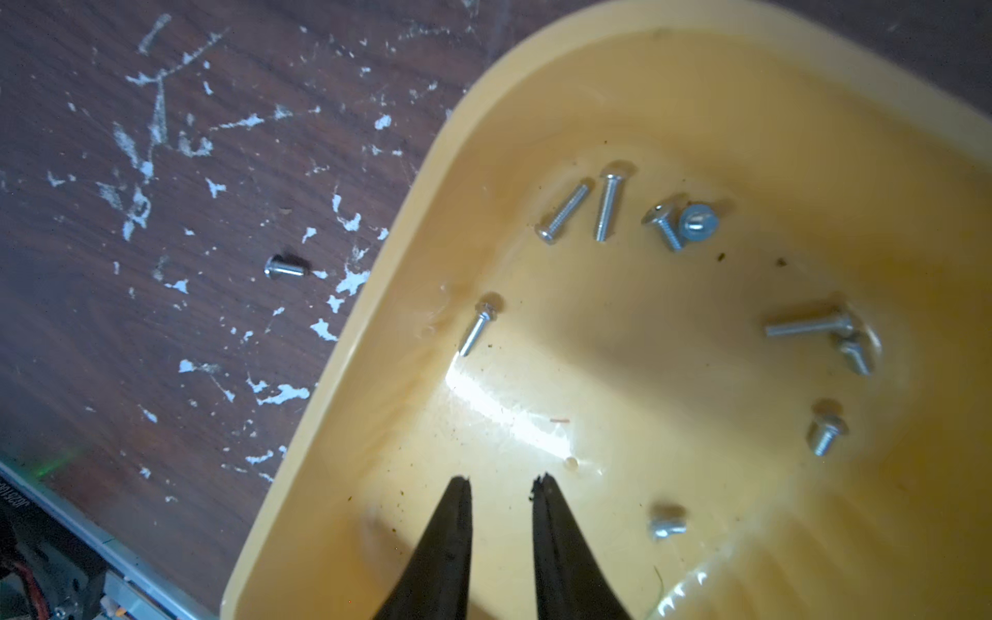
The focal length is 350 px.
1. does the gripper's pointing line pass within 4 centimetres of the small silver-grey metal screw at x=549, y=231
no
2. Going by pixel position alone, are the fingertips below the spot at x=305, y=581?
no
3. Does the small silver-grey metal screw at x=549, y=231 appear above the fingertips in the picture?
yes
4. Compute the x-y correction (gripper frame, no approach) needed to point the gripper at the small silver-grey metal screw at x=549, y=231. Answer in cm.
right: 2.0 centimetres, up: 5.2 centimetres
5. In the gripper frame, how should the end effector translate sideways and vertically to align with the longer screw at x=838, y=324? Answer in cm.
right: 11.5 centimetres, up: 3.0 centimetres
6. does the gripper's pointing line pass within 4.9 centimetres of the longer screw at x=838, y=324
no
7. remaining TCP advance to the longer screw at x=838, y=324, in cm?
4.1 centimetres
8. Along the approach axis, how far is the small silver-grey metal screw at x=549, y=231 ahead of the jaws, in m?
0.069 metres
